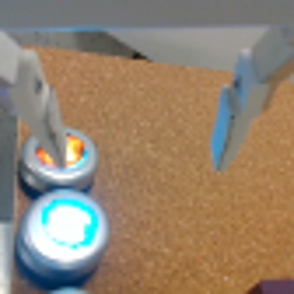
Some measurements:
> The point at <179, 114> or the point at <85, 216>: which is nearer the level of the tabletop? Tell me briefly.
The one that's lower is the point at <179, 114>.
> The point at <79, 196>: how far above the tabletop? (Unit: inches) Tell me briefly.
The point at <79, 196> is 1.6 inches above the tabletop.
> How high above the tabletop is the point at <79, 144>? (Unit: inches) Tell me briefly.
The point at <79, 144> is 1.5 inches above the tabletop.
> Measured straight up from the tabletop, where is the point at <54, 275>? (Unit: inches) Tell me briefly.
Measured up from the tabletop, the point at <54, 275> is at 0.8 inches.
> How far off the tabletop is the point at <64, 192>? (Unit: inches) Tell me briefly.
Relative to the tabletop, the height of the point at <64, 192> is 1.5 inches.
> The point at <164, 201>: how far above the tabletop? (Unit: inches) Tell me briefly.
Measured up from the tabletop, the point at <164, 201> is at 0.0 inches.
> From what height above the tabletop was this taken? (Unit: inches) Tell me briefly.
The lens's height over the tabletop is 11.6 inches.
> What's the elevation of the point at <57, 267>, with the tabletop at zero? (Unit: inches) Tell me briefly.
The point at <57, 267> is 1.2 inches above the tabletop.
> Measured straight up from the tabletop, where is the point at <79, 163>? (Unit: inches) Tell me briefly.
Measured up from the tabletop, the point at <79, 163> is at 1.5 inches.
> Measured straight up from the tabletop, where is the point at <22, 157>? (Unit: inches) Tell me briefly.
The point at <22, 157> is 1.4 inches above the tabletop.
